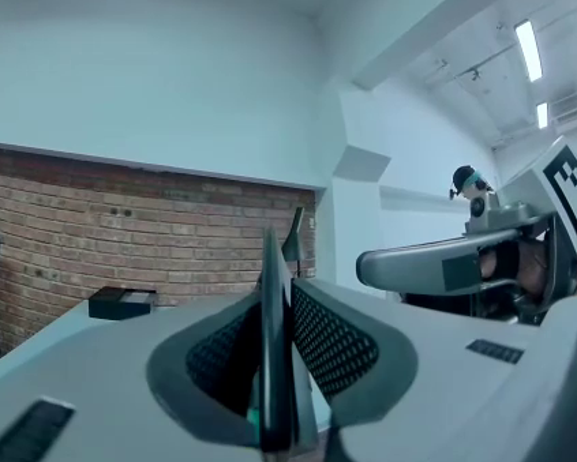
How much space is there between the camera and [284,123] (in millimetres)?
1054

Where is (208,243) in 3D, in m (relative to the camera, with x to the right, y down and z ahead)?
(-0.396, 0.070, 0.983)

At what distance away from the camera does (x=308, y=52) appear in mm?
1174

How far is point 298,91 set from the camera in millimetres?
1109

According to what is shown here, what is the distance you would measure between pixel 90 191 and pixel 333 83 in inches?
58.34

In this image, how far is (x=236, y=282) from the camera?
3.440ft

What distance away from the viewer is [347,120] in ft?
3.286

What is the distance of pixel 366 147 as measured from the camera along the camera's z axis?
1050 mm

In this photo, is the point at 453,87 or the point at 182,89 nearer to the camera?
the point at 182,89

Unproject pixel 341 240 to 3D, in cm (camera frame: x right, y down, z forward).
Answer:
(29.3, 5.7, 113.1)

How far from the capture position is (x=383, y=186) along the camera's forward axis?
1392mm

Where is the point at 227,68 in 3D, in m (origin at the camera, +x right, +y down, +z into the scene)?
(-0.348, -0.903, 0.884)

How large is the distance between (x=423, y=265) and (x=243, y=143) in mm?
992

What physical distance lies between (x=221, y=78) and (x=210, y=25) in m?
0.469

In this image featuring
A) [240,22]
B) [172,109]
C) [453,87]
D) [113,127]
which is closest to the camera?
[113,127]

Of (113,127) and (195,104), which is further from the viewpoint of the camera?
(195,104)

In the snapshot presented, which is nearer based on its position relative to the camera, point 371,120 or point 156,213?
point 156,213

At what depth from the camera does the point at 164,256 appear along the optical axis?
2.897 ft

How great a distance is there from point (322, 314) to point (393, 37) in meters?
1.355

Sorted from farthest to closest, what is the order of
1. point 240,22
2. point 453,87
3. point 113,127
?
point 453,87, point 240,22, point 113,127

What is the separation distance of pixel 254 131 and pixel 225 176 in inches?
11.45

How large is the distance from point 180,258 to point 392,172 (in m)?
1.548

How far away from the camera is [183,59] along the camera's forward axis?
761 millimetres
